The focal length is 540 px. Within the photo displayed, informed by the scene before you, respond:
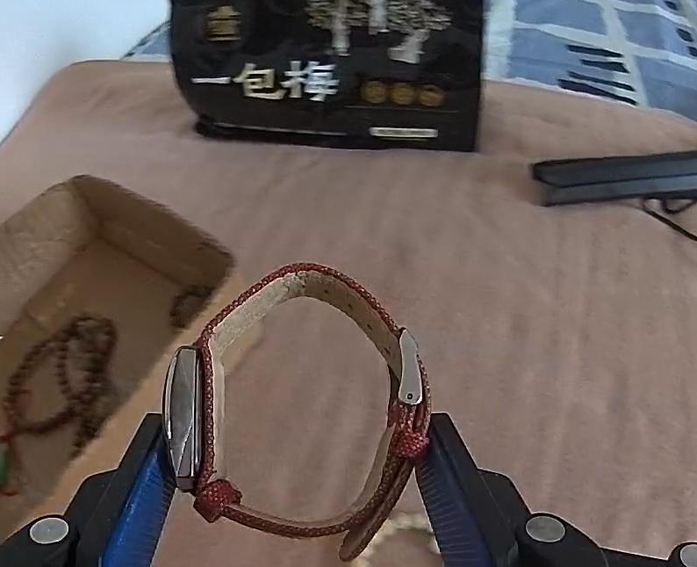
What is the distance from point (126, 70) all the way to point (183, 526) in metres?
0.474

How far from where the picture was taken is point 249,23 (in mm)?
353

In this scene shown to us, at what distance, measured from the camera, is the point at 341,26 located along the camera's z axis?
1.131 feet

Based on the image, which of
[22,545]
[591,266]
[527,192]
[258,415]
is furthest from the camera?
[527,192]

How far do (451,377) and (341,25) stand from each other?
0.244 meters

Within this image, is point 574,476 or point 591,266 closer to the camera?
point 574,476

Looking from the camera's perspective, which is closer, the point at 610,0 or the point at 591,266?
the point at 591,266

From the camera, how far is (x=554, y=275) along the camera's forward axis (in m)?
0.316

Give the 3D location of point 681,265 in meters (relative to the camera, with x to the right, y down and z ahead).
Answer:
(0.224, -0.012, 0.312)

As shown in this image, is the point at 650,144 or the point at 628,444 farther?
the point at 650,144

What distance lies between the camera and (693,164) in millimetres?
338

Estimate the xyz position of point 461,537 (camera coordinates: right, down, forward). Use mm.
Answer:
(20, 44, 85)

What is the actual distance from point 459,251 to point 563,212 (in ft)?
0.278

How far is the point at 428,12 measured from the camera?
328mm

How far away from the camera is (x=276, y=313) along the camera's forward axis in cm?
31.5

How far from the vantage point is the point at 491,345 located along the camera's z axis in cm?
29.0

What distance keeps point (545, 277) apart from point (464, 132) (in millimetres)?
128

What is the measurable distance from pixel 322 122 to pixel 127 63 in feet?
0.929

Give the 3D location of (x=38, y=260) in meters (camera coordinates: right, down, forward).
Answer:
(-0.211, -0.016, 0.325)

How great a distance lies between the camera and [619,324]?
0.290m

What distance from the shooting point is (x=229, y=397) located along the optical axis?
282mm

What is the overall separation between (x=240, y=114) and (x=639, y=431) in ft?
1.152

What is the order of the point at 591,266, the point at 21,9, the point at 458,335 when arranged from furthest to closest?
the point at 21,9, the point at 591,266, the point at 458,335
